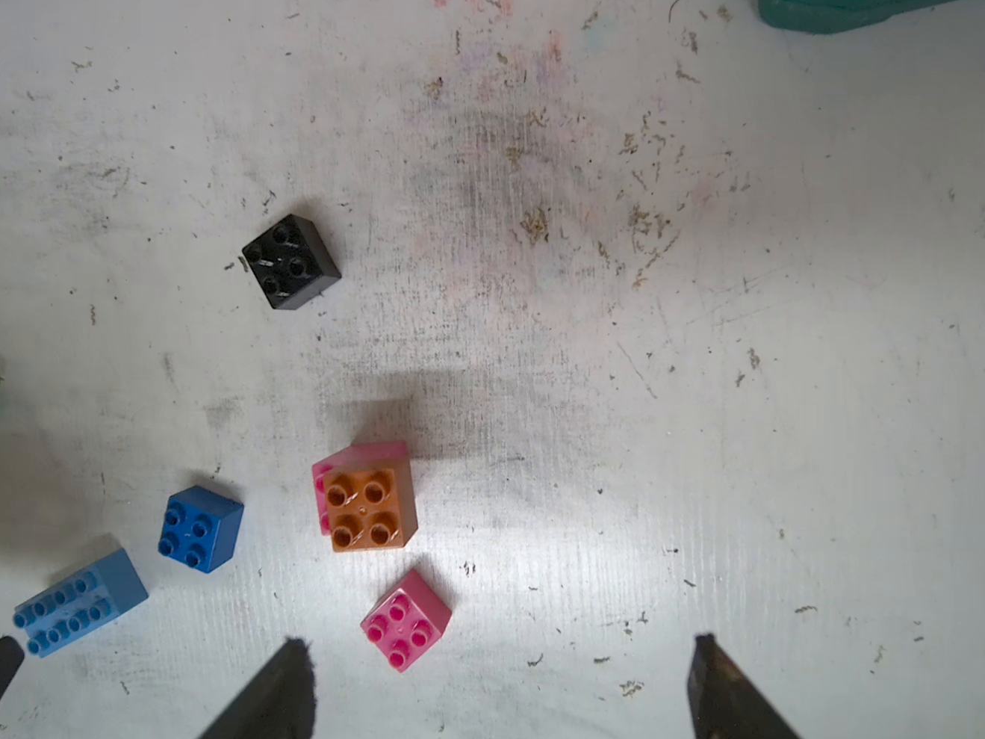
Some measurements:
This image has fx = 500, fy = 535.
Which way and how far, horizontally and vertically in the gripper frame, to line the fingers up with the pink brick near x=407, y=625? The alignment correction needed for the pink brick near x=407, y=625 in the tool frame is 49 mm to the left and 124 mm down.
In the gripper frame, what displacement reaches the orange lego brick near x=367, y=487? The gripper should go 56 mm to the left, 36 mm down and 102 mm forward.
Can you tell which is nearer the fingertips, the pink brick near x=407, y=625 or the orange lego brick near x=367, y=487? The orange lego brick is the nearer one.
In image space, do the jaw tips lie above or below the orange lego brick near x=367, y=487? In the 2D image, the jaw tips are below the orange lego brick near x=367, y=487.
